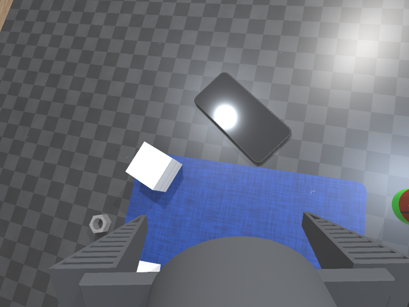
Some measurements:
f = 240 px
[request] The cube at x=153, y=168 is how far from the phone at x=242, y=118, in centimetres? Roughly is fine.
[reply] approximately 15 cm
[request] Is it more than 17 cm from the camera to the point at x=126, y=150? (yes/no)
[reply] yes
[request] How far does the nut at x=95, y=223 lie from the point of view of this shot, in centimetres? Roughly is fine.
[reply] approximately 37 cm
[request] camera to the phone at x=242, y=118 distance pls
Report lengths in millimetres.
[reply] approximately 356 mm
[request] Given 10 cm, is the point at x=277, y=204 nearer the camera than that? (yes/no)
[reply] no
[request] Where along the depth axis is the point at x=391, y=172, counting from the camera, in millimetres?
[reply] approximately 309 mm
